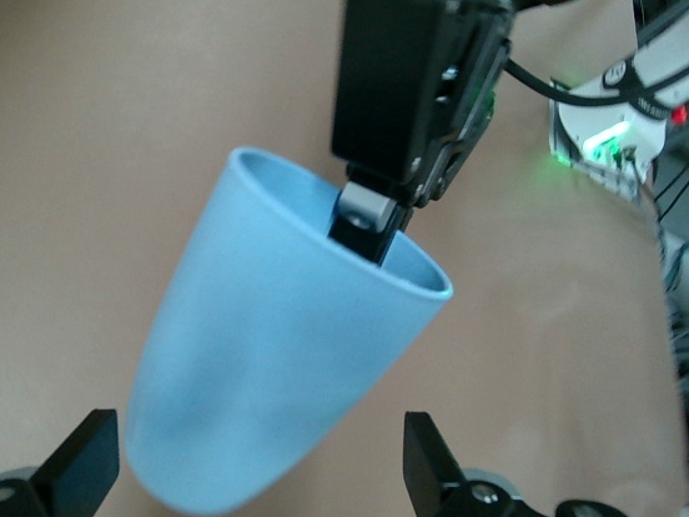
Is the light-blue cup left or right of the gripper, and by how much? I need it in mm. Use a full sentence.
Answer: The TCP must translate sideways to align with the light-blue cup, by 4 mm right.
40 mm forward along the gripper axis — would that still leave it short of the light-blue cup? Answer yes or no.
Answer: yes
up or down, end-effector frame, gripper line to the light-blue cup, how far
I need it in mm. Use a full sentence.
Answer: To line the gripper up with the light-blue cup in its own frame, it must move 18 mm up.
